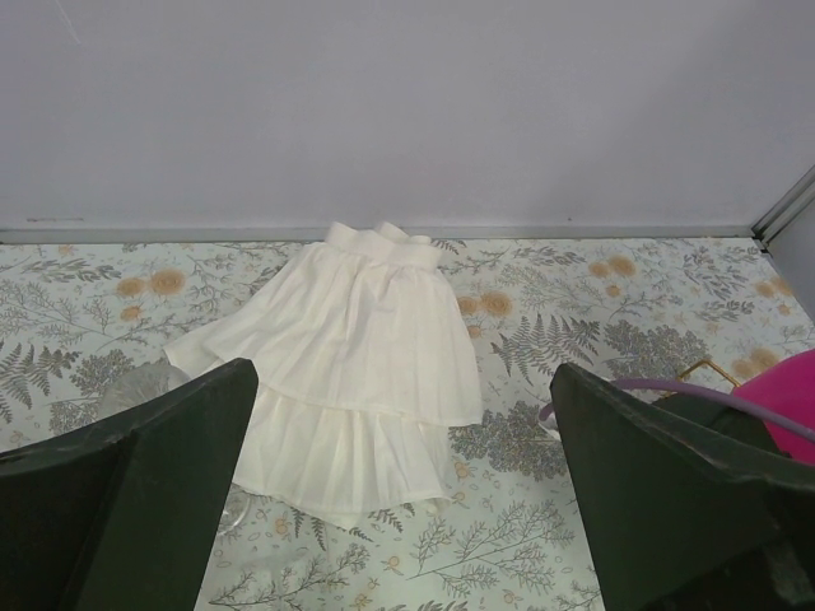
Question: What's the spacing between the jaw tips and the white cloth near (x=345, y=358)?
Answer: 36.0 cm.

